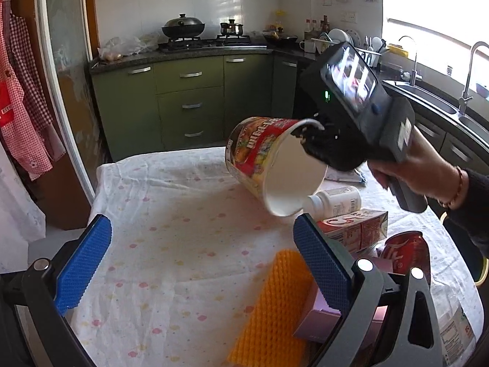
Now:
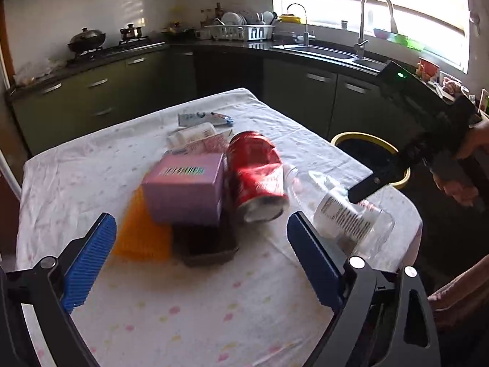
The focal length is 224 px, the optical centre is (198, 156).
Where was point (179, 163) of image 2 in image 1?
hidden
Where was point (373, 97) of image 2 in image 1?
[472, 168]
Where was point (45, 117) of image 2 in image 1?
[127, 99]
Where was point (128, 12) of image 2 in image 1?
[227, 6]
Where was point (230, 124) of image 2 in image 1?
[363, 183]
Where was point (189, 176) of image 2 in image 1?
hidden
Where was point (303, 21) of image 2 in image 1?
[411, 57]
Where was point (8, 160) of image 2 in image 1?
[76, 136]
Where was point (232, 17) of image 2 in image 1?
[340, 35]
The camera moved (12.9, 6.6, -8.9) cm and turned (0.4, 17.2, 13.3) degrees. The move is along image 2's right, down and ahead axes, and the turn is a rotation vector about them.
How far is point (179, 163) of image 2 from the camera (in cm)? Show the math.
Same point in image 1: hidden, so can't triangulate
Depth ~ 26.5 cm
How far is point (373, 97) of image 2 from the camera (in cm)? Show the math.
Same point in image 1: (472, 168)
Lens distortion: too large to triangulate
Depth ~ 65.3 cm
